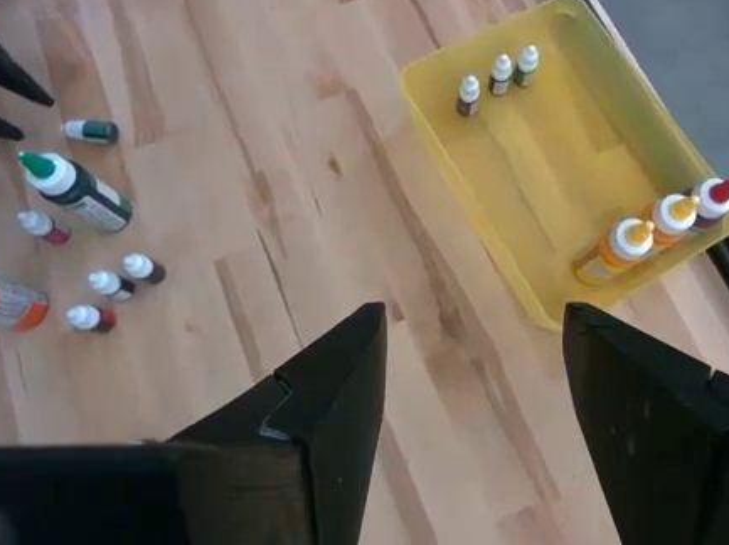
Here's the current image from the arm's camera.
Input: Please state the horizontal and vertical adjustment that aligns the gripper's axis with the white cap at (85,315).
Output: 277 mm to the left; 145 mm down
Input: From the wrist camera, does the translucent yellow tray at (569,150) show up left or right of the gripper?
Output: right
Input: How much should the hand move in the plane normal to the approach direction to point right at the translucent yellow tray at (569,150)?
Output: 115 mm to the right; 49 mm down
